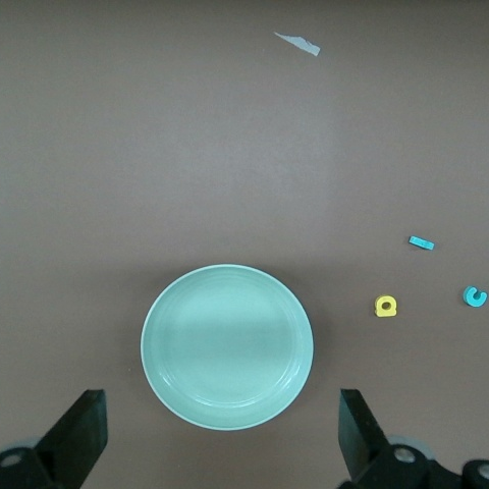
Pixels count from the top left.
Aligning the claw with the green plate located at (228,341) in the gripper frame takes 14 mm left and 75 mm down.
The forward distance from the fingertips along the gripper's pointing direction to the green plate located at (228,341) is 302 mm.
